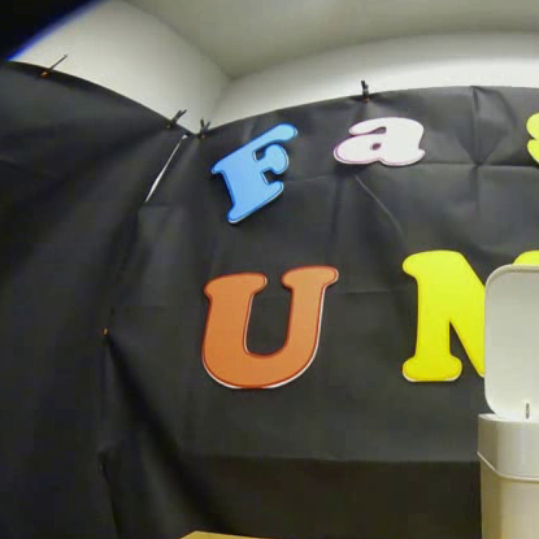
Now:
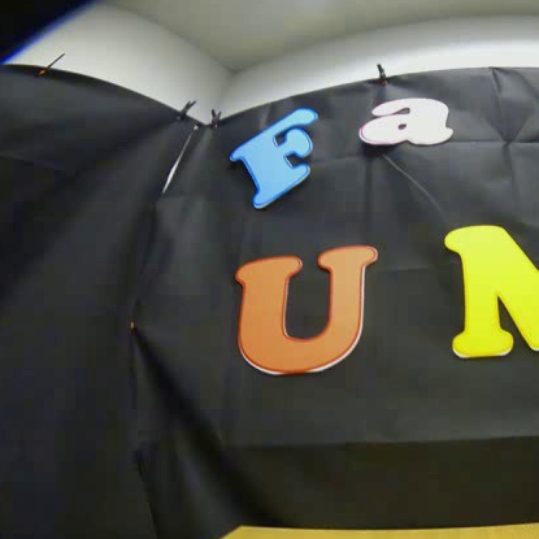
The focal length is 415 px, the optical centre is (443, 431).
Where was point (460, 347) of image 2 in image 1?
[409, 371]
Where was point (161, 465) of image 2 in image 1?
[125, 468]
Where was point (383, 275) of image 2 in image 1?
[342, 296]
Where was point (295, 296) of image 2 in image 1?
[257, 313]
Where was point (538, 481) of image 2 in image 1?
[469, 506]
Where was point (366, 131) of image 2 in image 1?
[341, 150]
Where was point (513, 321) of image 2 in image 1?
[463, 347]
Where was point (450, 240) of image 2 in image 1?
[408, 264]
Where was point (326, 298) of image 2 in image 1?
[286, 316]
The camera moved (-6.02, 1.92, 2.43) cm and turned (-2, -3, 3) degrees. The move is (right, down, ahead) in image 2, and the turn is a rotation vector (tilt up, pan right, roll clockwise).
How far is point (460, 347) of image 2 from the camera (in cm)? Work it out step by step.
In image 1: (409, 371)
Lens distortion: too large to triangulate
Depth by eye ≈ 70.1 cm
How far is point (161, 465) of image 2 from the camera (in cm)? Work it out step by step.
In image 1: (125, 468)
Lens distortion: too large to triangulate
Depth by eye ≈ 70.7 cm
